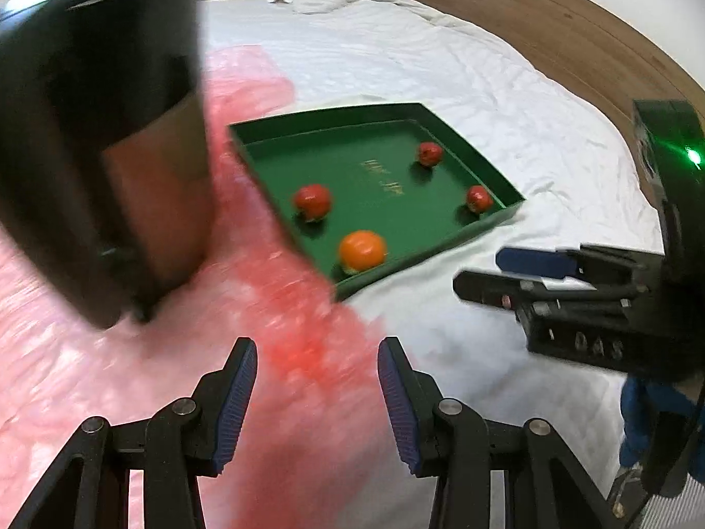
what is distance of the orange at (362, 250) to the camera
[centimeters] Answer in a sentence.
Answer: Relative to the camera, the orange at (362, 250) sits at a depth of 23.8 centimeters.
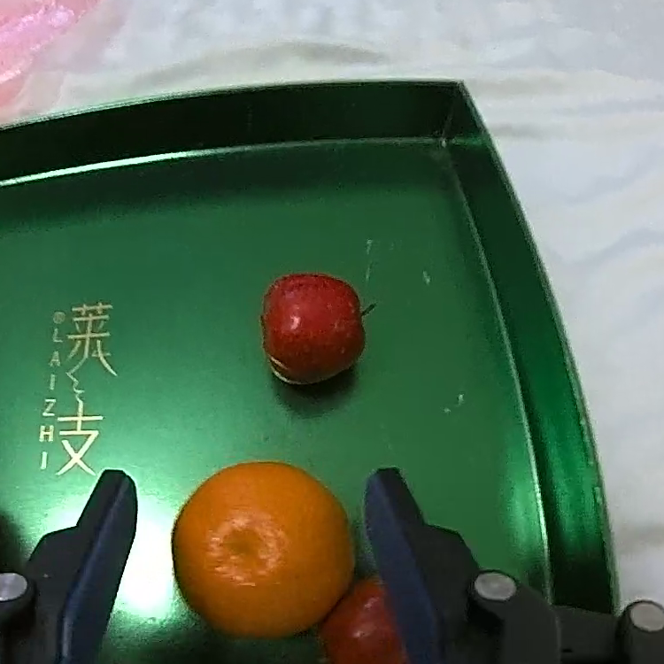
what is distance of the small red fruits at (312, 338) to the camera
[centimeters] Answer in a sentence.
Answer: Relative to the camera, the small red fruits at (312, 338) sits at a depth of 14.7 centimeters.
